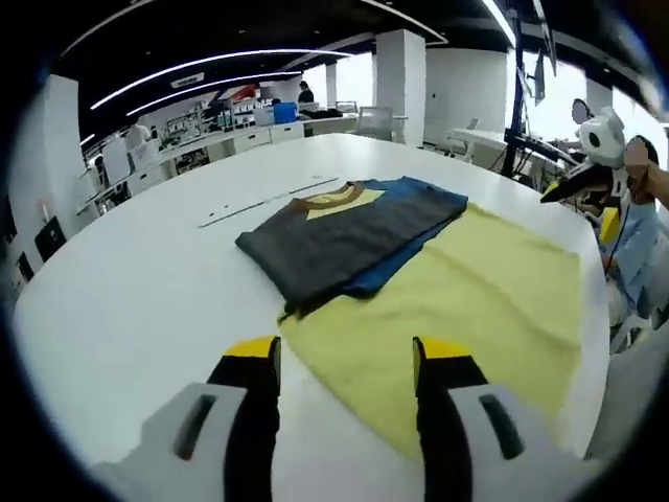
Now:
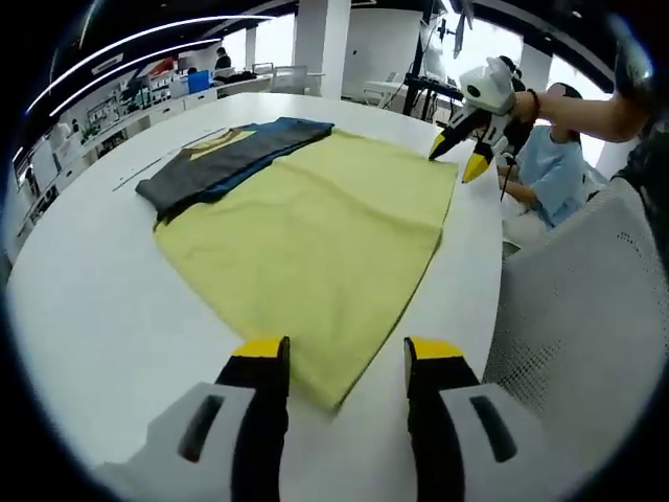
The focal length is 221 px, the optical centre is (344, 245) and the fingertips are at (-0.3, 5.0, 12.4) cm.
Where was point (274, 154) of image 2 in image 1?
[422, 235]
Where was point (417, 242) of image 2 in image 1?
[564, 362]
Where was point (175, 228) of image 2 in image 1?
[317, 329]
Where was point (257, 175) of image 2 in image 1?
[410, 263]
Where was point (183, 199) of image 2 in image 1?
[324, 289]
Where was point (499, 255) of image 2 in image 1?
[607, 359]
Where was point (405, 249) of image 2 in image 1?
[555, 370]
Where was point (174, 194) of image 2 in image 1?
[302, 272]
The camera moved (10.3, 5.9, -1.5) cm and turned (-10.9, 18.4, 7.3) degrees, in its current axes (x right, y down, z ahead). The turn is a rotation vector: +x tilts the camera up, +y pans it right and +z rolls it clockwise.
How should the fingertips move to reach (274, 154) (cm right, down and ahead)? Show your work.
Match in image 1: (422, 235)
Lens distortion: too large to triangulate
Estimated depth ≈ 28.5 cm
Right of the camera ≈ -10.0 cm
Down from the camera ≈ -13.0 cm
From the fingertips = (right, down, depth) − fingertips = (-10.0, -13.0, 28.5) − (-0.3, 5.0, 12.4) = (-9.7, -18.0, 16.1) cm
Would the fingertips close on that exact spot? no
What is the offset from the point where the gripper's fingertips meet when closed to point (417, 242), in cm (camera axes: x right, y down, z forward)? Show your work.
Match in image 1: (564, 362)
Lens distortion: too large to triangulate
Estimated depth ≈ 18.9 cm
Right of the camera ≈ 6.5 cm
Down from the camera ≈ -0.3 cm
From the fingertips = (right, down, depth) − fingertips = (6.5, -0.3, 18.9) − (-0.3, 5.0, 12.4) = (6.8, -5.3, 6.5) cm
Would the fingertips close on that exact spot? no
